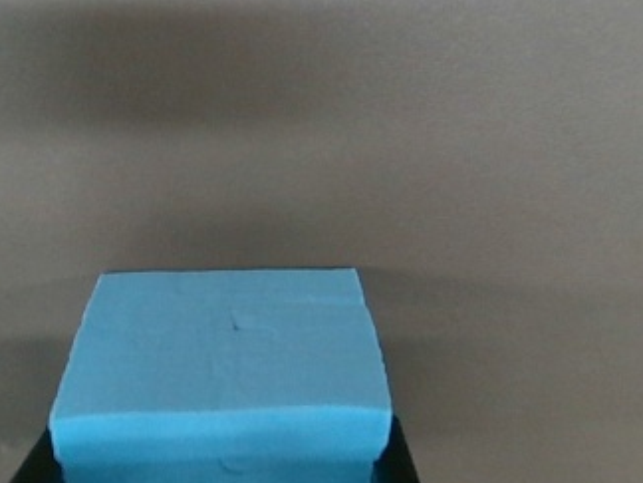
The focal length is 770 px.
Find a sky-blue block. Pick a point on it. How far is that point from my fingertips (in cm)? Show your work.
Where the fingertips would meet: at (225, 451), depth ≈ 16.4 cm
Sky-blue block: at (221, 410), depth ≈ 13.2 cm
Forward = object depth - fingertip depth = 13.2 - 16.4 = -3.2 cm
Right of the fingertips ≈ 0.1 cm
Down from the fingertips ≈ -1.9 cm
Distance = √(forward² + right² + down²) = √((-3.2)² + 0.1² + (-1.9)²) = 3.7 cm
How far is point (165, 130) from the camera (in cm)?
16.7
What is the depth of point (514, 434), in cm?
19.3
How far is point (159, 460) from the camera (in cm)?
13.3
